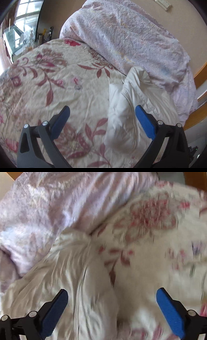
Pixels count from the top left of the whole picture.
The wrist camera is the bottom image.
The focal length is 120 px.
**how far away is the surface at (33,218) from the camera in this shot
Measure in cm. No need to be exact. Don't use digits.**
twenty-three centimetres

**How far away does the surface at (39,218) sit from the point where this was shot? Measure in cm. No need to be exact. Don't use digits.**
twenty-four centimetres

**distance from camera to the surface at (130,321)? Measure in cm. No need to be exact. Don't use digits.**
twelve centimetres

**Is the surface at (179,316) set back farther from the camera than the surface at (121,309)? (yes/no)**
no

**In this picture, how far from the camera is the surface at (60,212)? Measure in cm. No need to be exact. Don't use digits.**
twenty-four centimetres

